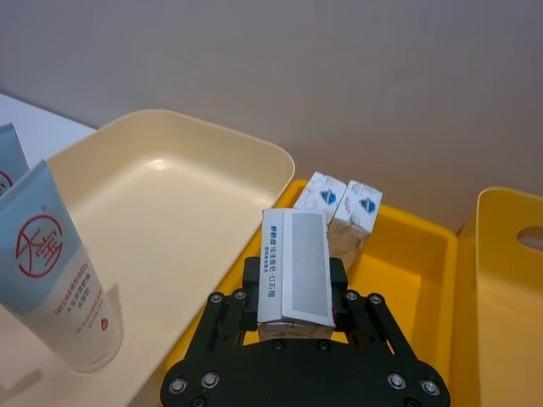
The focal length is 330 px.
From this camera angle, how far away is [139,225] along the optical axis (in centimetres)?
40.1

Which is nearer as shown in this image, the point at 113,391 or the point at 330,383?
the point at 330,383

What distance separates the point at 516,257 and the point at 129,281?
0.407 m

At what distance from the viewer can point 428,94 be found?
0.993ft

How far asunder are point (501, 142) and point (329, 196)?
16.2 centimetres

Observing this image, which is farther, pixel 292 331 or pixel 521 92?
pixel 521 92

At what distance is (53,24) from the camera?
1.478ft

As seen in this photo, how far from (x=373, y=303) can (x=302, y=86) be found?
0.878ft

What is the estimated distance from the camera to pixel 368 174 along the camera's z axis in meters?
0.379

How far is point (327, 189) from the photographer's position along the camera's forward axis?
317mm

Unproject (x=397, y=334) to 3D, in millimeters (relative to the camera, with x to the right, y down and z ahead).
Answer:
(50, 52, 133)

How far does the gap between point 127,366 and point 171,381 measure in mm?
214

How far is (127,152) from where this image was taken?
45.2 cm

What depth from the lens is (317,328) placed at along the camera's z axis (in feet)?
0.468

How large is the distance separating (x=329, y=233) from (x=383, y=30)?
18.5cm

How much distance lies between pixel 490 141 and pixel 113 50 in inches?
17.88

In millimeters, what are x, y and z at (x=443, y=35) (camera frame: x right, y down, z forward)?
(140, -139, 271)

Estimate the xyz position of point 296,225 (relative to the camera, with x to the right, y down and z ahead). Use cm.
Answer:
(1.2, 1.1, 16.5)

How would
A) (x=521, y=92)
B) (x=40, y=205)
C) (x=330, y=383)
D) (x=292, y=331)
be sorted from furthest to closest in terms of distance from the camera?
(x=521, y=92) → (x=40, y=205) → (x=292, y=331) → (x=330, y=383)

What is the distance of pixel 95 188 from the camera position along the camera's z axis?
42.3 cm

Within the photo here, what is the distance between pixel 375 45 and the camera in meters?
0.299

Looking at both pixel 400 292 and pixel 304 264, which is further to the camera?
pixel 400 292

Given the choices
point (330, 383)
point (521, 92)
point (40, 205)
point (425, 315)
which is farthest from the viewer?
point (425, 315)
